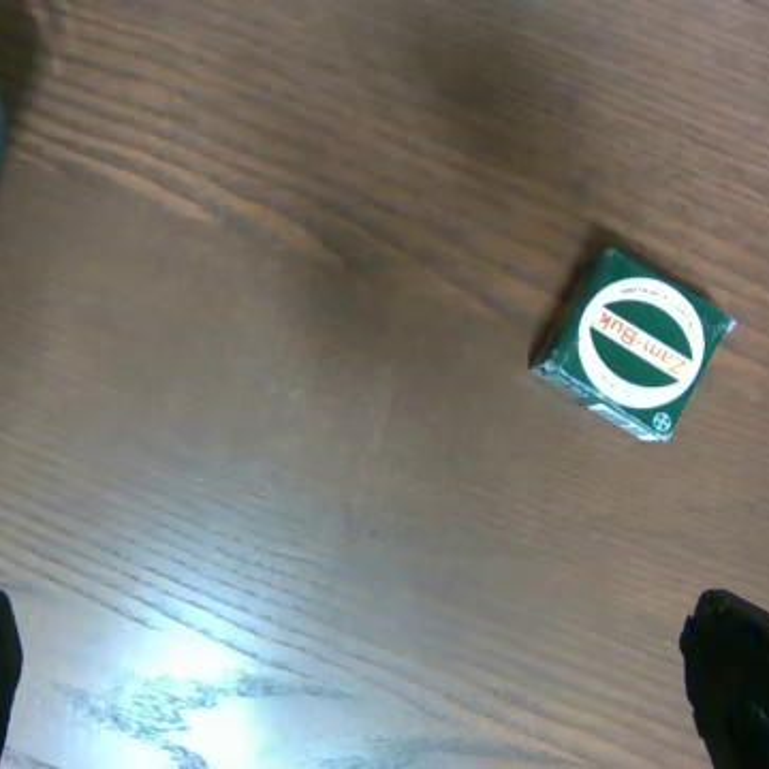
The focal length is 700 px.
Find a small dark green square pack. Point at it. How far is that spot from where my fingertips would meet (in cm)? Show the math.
Where the fingertips would meet: at (337, 631), depth ≈ 9.5 cm
Small dark green square pack: at (626, 355), depth ≈ 29.8 cm
Forward = object depth - fingertip depth = 29.8 - 9.5 = 20.3 cm
Right of the fingertips ≈ 12.2 cm
Down from the fingertips ≈ -4.7 cm
Distance = √(forward² + right² + down²) = √(20.3² + 12.2² + (-4.7)²) = 24.1 cm
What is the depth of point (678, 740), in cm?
31.1
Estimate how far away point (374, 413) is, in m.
0.318
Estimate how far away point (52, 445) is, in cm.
31.2
